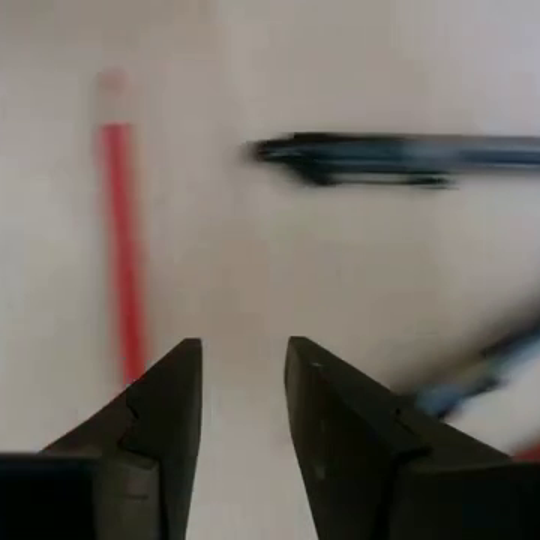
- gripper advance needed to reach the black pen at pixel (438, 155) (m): 0.033
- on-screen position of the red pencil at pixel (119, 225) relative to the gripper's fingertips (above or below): above
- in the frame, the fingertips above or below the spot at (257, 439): above
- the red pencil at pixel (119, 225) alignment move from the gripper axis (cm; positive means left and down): [+3.4, -2.1]
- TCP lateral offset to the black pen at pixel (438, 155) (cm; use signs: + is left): -5.1
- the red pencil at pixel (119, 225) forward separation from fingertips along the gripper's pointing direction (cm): 3.8
